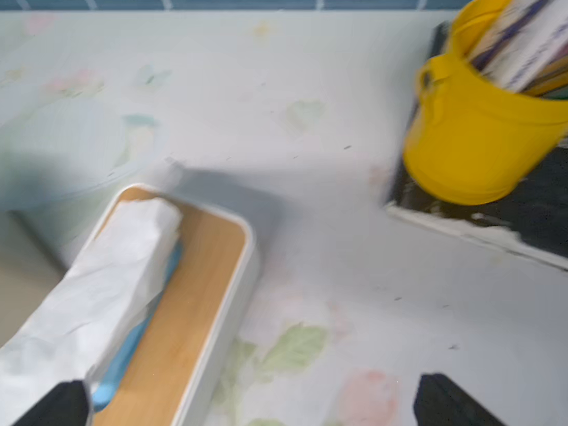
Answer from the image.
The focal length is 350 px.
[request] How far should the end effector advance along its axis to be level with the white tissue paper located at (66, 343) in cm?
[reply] 6.9 centimetres
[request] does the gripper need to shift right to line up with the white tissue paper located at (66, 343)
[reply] no
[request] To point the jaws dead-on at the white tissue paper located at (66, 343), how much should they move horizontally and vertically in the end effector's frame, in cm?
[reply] left 9.4 centimetres / down 6.3 centimetres
